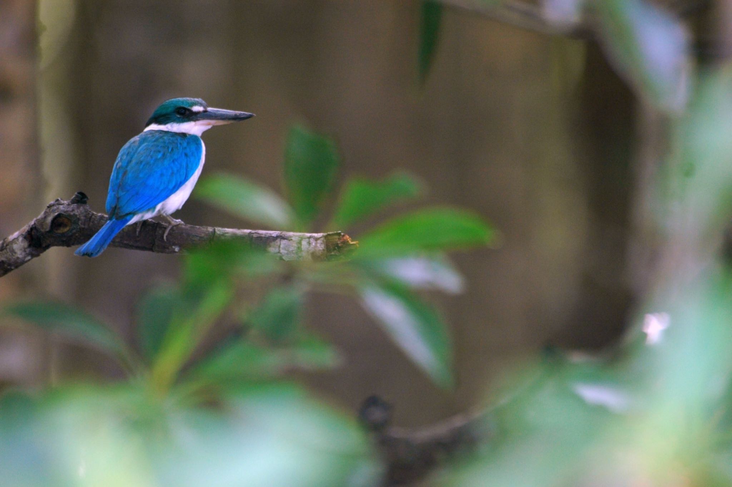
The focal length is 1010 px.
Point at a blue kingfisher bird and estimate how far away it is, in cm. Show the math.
Position in the image: (159, 167)
Endpoints: (88, 255), (207, 105)
Span in pixels = sqrt((207 - 88)^2 + (255 - 105)^2) = 191 px
Actual span ≈ 15.5 cm
Depth = focal length * actual span / span in pixels = 1010 * 15.5 / 191 = 82.0 cm
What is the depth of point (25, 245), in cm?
67.2
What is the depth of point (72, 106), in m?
1.183
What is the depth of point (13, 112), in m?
0.908
